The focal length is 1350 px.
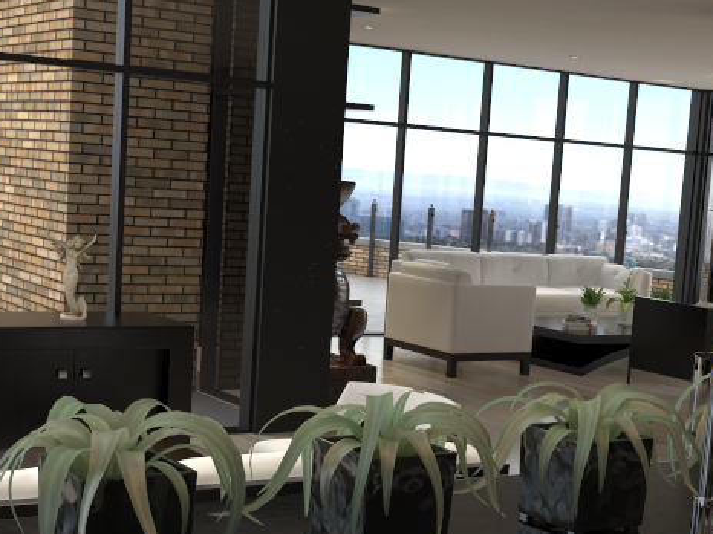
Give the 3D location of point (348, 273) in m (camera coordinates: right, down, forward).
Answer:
(-0.08, 0.06, 12.98)

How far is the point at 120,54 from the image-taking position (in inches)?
293

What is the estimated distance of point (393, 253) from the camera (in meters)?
13.2

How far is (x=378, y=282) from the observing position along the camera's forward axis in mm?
13177

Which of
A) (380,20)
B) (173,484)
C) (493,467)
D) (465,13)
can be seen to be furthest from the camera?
(380,20)

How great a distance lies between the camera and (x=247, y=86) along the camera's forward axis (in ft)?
25.7

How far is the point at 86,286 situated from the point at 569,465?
18.9 ft

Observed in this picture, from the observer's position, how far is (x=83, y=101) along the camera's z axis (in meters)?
7.37

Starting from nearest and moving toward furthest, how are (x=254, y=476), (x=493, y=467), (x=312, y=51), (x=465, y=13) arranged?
(x=493, y=467) < (x=254, y=476) < (x=312, y=51) < (x=465, y=13)

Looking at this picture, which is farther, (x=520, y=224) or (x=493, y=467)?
(x=520, y=224)

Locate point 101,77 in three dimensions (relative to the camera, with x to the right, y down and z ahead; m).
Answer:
(-1.35, -1.00, 7.41)

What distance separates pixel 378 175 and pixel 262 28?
5.26 m

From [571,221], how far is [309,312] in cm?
683

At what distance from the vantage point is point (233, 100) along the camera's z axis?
308 inches

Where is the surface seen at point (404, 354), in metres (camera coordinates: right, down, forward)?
(0.43, 0.77, 11.90)

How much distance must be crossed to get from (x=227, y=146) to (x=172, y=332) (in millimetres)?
1397

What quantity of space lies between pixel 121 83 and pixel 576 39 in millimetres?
4654

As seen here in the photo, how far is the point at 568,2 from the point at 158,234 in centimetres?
307

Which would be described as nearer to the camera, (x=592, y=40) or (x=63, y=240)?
(x=63, y=240)

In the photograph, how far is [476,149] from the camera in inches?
537

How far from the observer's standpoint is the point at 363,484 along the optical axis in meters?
1.73

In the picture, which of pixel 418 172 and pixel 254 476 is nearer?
pixel 254 476

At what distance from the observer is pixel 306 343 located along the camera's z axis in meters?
8.10
